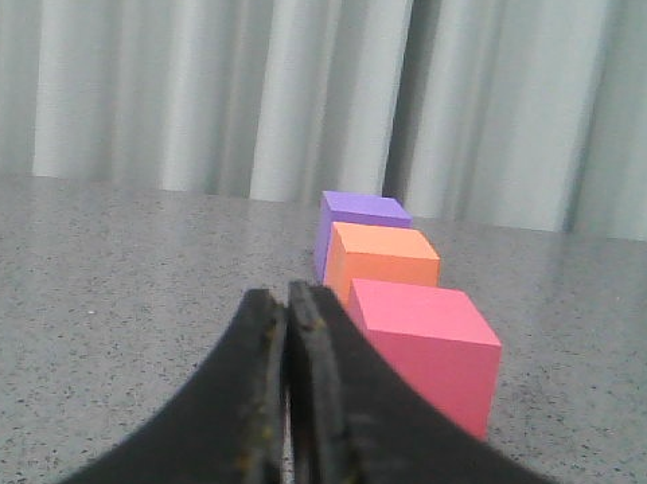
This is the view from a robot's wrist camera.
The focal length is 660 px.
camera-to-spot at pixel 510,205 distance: 776 millimeters
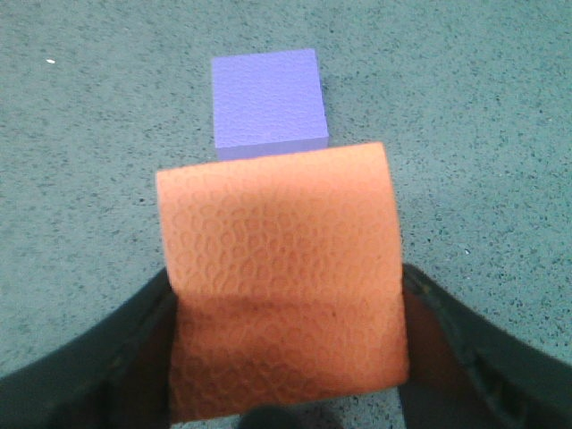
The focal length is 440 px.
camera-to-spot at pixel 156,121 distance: 305 millimeters
